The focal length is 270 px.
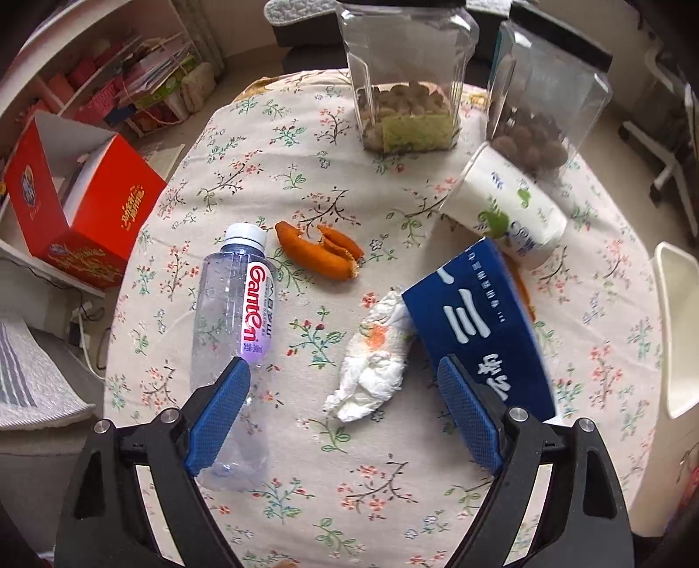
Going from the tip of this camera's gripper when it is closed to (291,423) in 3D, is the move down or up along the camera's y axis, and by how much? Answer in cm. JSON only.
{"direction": "down", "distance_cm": 5.9}

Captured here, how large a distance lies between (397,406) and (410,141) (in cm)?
21.3

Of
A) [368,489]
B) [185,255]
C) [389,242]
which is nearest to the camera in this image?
[368,489]

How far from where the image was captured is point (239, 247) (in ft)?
0.563

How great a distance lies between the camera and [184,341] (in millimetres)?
199

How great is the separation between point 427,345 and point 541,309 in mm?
111

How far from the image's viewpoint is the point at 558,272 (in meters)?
0.171

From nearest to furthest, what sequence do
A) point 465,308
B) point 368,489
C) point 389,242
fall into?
point 465,308 → point 368,489 → point 389,242

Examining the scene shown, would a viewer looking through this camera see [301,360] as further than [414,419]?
Yes

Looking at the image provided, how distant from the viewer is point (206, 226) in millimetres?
234

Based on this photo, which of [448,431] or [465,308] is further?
[448,431]

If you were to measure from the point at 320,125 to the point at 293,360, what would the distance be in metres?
0.228

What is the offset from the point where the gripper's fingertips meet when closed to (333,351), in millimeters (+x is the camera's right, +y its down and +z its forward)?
(-7, 7, 51)

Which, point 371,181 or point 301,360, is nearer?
point 301,360

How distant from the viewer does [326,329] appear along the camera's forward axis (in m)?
0.186

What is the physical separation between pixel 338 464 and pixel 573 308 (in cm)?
21.7

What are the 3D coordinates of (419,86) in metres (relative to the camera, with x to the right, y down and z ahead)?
(0.056, -0.151, 0.152)

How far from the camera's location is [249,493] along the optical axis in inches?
6.06

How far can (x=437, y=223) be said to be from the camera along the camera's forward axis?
198mm

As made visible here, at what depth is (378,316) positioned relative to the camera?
0.529 ft

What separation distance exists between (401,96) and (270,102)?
0.187 metres

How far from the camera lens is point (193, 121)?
75.4cm

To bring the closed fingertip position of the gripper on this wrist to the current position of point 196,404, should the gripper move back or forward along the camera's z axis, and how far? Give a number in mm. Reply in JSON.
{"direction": "back", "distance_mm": 54}

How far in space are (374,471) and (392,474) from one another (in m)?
0.013

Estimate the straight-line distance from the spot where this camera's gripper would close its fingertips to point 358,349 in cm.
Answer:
3.1

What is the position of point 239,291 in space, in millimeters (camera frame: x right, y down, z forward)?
(-62, 1, 152)

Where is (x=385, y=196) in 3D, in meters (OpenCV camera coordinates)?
(0.033, -0.075, 0.208)
